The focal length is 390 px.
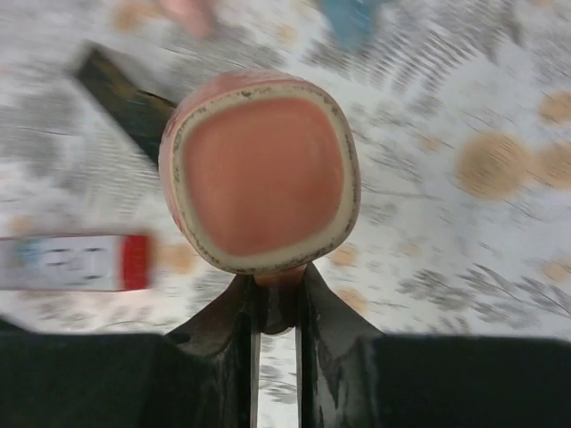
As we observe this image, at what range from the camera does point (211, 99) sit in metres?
0.09

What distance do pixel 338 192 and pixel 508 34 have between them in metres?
0.26

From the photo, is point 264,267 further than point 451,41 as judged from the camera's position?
No

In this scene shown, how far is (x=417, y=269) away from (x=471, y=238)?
0.136 feet

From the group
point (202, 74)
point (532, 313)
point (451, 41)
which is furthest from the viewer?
point (202, 74)

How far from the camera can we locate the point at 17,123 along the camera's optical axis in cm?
43.4

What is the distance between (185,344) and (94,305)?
0.35 metres

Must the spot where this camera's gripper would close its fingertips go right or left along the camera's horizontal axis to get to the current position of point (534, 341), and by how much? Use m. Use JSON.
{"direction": "right", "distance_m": 0.024}

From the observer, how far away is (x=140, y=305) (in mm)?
350

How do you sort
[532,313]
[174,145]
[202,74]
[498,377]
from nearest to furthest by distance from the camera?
1. [498,377]
2. [174,145]
3. [532,313]
4. [202,74]

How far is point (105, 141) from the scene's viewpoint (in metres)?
0.39

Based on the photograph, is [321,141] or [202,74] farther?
[202,74]

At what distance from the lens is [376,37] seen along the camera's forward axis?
0.989 ft

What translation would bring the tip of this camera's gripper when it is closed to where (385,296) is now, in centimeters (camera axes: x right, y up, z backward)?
(7.5, -4.0, -12.9)

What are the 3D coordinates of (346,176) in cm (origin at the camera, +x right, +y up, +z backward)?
(1.5, 0.9, -9.4)

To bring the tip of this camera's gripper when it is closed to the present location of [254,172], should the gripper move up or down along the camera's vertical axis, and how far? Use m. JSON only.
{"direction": "up", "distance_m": 0.030}

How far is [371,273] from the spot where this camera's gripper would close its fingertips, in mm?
152

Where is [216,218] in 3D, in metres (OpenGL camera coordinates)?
(-0.016, -0.001, -0.091)

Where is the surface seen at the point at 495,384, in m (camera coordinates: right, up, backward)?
(0.017, -0.014, -0.031)

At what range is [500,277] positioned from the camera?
0.26 metres

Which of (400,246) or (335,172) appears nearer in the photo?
(335,172)

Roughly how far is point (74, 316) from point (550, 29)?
463 millimetres

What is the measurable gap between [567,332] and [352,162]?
9.13 inches

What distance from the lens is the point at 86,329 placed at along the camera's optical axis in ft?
1.21

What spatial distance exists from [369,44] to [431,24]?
1.81 inches

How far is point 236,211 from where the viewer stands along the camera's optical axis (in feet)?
0.30

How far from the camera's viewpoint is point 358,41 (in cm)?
30.1
